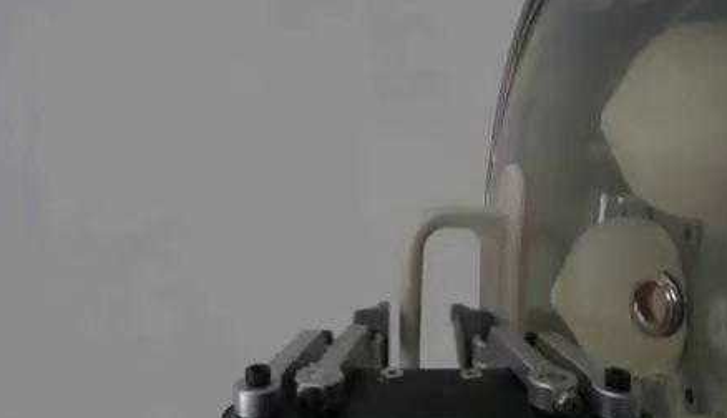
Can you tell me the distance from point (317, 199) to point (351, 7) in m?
0.193

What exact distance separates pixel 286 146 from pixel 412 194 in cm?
13.2

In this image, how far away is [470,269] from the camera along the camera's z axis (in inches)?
21.33

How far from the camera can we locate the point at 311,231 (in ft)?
1.760

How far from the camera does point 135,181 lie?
0.535 m

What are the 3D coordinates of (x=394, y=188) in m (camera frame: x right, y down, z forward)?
(0.031, -0.021, 0.538)

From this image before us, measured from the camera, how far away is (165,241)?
1.758 feet

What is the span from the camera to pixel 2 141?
1.756 ft

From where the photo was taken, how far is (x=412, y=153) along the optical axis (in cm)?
53.8

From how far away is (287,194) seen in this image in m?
0.536

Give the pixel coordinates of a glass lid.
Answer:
(556, 130)

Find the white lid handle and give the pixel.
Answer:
[412, 271]

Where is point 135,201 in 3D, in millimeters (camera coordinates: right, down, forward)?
(-218, -8, 536)

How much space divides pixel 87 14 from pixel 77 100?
0.277ft

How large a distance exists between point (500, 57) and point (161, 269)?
0.393 metres

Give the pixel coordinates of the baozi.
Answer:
[697, 113]

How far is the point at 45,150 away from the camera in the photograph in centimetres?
53.5
